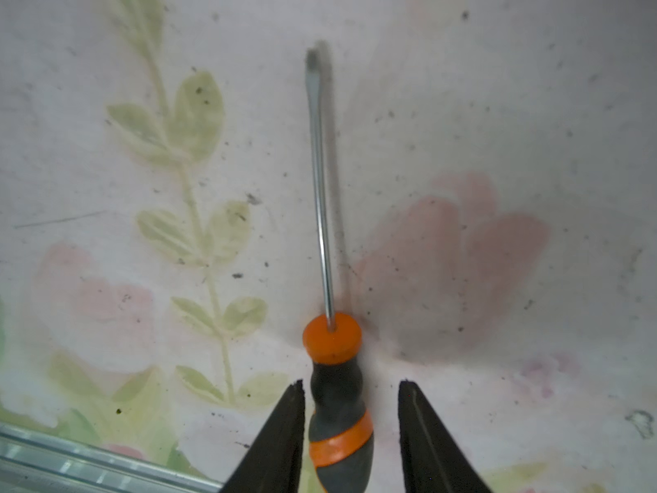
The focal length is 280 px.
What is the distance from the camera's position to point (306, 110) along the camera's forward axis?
73 millimetres

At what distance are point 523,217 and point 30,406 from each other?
257mm

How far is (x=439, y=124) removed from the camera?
0.069 metres

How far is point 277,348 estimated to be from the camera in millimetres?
116

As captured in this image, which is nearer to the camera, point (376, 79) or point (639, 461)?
point (376, 79)

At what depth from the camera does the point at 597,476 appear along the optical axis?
118mm

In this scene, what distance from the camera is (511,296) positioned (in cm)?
8.6

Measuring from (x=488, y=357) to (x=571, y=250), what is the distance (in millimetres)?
45

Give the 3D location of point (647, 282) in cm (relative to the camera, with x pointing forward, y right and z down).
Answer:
(7.6, 9.6, 1.0)

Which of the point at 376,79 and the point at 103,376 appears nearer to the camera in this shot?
the point at 376,79

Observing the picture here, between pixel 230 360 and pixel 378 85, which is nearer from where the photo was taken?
pixel 378 85

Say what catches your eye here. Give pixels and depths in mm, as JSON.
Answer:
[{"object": "screwdriver", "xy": [331, 337], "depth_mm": 90}]

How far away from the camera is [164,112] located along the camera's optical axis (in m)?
0.081

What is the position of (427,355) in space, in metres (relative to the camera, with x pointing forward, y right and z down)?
(0.104, 0.038, 0.039)

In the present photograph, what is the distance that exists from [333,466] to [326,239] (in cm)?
7.9

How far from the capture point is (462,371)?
0.342 feet

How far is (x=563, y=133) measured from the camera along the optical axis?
64mm

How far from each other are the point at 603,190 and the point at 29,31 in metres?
0.157
